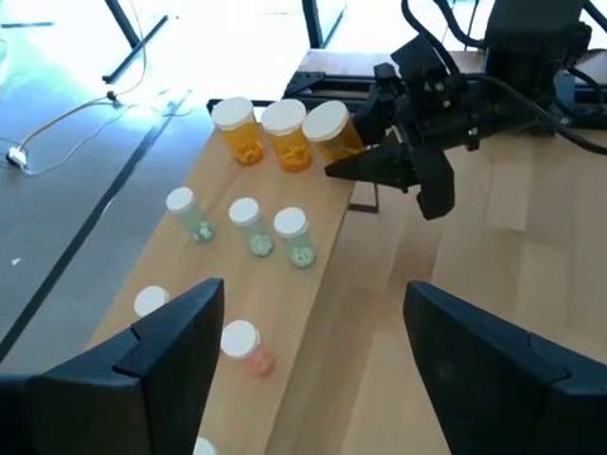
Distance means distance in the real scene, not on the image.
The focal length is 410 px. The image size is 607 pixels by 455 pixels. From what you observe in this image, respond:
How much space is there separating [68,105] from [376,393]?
266.1cm

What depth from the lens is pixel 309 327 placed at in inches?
19.96

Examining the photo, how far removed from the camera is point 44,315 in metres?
1.528

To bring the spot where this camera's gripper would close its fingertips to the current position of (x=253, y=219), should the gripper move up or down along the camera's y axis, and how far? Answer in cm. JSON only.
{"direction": "up", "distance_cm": 2.7}

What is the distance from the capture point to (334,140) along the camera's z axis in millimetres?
410

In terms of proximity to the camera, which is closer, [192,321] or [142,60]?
[192,321]

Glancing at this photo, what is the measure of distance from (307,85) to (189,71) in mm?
1873

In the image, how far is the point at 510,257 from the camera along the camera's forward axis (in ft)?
1.671

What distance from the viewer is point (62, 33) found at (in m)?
3.064

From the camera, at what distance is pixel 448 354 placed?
0.086 m

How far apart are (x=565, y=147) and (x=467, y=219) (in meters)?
0.185

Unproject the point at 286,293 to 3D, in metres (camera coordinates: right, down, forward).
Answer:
(-0.016, 0.061, 0.376)

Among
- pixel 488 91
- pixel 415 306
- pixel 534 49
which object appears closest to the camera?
pixel 415 306

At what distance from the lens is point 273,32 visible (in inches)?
96.42

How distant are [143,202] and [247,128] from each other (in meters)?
1.505

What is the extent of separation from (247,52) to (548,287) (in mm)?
2265

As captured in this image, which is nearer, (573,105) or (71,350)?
(573,105)

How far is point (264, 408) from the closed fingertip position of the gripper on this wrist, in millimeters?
242

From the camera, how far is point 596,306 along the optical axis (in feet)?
1.493

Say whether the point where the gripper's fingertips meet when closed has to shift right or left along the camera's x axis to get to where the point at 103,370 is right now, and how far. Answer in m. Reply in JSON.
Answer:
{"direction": "left", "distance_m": 0.033}

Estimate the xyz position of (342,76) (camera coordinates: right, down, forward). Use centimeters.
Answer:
(7.0, -28.3, 77.4)

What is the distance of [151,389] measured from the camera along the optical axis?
0.061 m

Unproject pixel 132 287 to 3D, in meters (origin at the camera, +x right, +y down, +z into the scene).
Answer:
(-0.177, 0.062, 0.410)

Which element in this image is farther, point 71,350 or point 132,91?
point 132,91

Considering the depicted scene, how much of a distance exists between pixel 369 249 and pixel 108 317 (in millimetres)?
332

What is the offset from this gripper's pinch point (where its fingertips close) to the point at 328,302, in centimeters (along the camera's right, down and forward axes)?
(2.7, 7.5, 41.2)

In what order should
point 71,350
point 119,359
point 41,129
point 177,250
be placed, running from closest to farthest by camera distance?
point 119,359 → point 177,250 → point 71,350 → point 41,129
